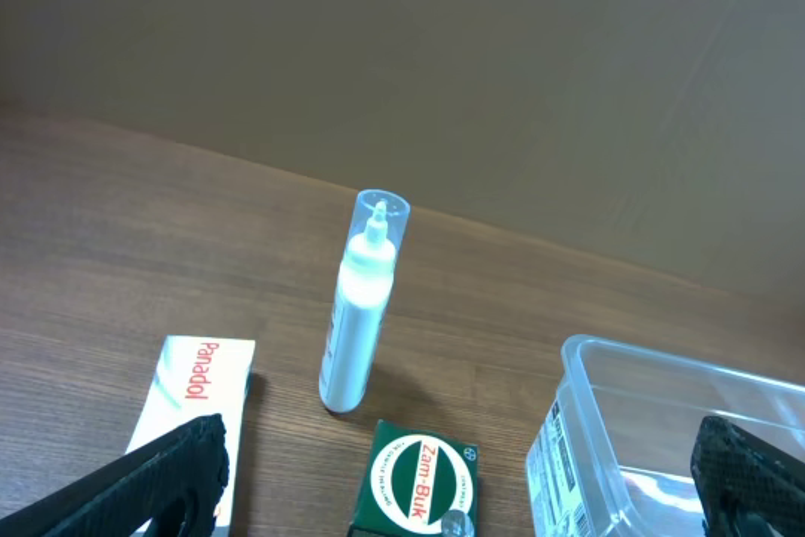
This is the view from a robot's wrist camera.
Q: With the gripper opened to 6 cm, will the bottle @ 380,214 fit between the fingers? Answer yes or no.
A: yes
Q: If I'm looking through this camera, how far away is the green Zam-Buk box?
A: 25.4 cm
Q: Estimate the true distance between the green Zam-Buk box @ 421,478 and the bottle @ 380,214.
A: 14.1 cm
